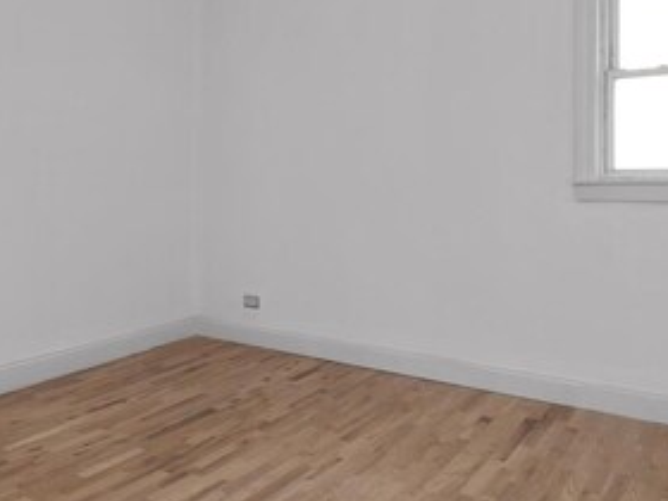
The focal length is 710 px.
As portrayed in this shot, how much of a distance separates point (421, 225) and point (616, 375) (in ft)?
4.54

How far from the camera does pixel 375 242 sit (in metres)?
5.00

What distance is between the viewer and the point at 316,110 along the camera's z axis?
5143 mm

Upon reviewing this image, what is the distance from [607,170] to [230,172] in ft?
8.70

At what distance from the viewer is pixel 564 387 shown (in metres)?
4.43

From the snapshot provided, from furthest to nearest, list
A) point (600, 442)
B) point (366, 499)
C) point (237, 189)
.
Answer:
point (237, 189) → point (600, 442) → point (366, 499)

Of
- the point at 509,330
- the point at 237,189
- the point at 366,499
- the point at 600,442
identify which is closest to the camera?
the point at 366,499

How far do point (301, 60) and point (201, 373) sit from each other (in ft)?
7.64

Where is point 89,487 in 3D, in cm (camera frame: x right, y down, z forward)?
(-103, 99, 297)

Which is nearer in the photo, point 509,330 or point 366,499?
point 366,499

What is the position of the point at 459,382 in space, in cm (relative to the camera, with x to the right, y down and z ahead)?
(74, 80, 472)

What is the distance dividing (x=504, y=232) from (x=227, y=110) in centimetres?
230

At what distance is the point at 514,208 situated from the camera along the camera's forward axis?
14.8 ft

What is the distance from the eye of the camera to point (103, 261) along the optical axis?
4832mm

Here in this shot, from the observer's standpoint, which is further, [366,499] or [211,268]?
[211,268]

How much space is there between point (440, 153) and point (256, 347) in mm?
1988

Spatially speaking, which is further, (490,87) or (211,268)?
(211,268)

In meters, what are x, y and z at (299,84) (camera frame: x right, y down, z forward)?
(-0.27, -1.23, 5.19)

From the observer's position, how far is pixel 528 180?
4465 mm

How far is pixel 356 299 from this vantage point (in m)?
5.10

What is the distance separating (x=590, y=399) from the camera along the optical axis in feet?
14.3

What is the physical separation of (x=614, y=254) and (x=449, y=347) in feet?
3.70

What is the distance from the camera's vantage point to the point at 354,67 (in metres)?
4.96
